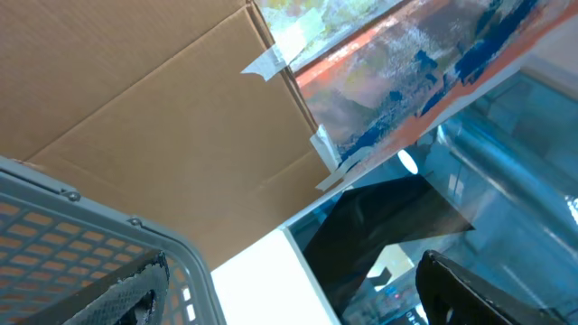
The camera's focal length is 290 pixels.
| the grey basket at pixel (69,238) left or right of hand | Left. |
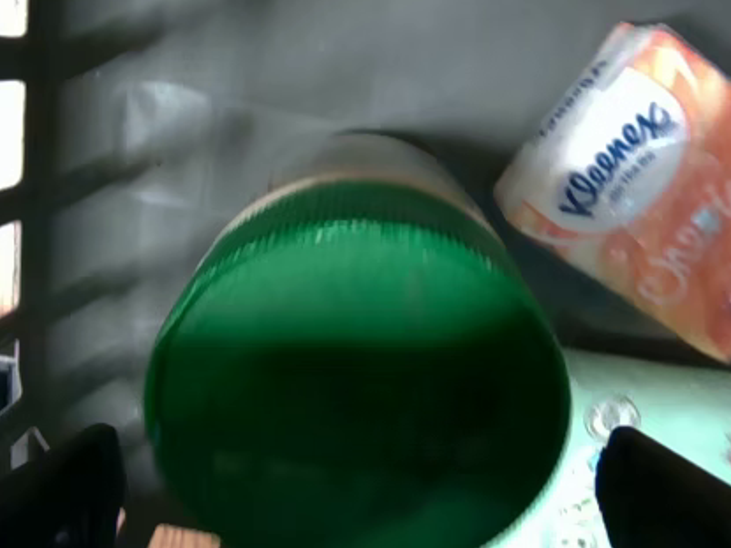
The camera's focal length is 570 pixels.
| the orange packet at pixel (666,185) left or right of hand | Right. |
